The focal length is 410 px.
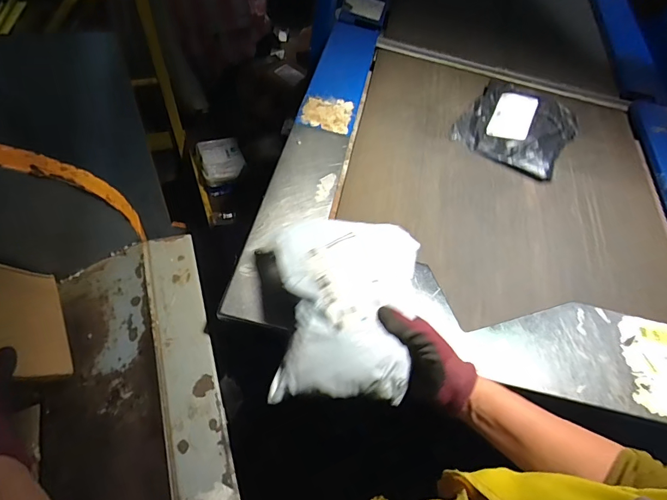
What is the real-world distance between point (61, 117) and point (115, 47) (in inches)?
13.26

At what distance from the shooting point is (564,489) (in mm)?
300

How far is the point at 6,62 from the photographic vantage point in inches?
46.45

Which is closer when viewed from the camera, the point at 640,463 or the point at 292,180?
the point at 640,463

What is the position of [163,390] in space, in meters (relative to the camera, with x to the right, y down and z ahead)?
(-0.209, 0.173, 0.504)

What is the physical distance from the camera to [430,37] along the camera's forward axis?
1.335 meters

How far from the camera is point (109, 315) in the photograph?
1.886 feet

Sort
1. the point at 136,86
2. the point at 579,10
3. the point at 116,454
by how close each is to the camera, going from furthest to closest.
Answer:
1. the point at 136,86
2. the point at 579,10
3. the point at 116,454

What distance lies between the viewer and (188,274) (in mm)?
596

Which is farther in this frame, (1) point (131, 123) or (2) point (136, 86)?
(2) point (136, 86)

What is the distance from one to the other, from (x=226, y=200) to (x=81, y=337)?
3.658 ft

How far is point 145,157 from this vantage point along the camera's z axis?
141.6 centimetres

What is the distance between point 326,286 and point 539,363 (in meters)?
0.313

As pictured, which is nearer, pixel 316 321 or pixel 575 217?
pixel 316 321

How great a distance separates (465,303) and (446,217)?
15.8 centimetres

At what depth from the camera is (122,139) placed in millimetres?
1363

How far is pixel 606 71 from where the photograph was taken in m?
1.095

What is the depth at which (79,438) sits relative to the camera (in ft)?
1.675

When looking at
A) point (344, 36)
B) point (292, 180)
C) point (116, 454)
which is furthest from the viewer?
point (344, 36)

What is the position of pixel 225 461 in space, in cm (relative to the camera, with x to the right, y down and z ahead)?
(-12.5, 24.5, 47.3)

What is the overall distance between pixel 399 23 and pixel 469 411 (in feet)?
4.607

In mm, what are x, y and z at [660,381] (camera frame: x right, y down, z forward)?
(441, 177, 552)

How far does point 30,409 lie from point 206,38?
5.257ft
